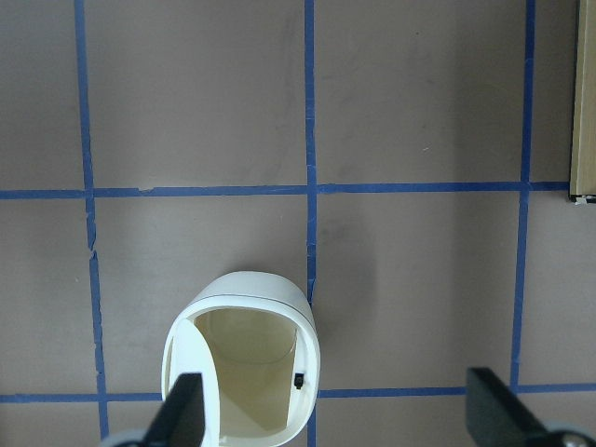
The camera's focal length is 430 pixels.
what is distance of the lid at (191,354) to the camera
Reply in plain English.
Measured from the camera, the lid at (191,354) is 32.4 centimeters away.
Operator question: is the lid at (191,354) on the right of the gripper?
no
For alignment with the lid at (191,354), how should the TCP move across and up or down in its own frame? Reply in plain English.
The sideways and vertical offset from the gripper's axis to the lid at (191,354) is 9.5 centimeters left and 5.5 centimeters down.
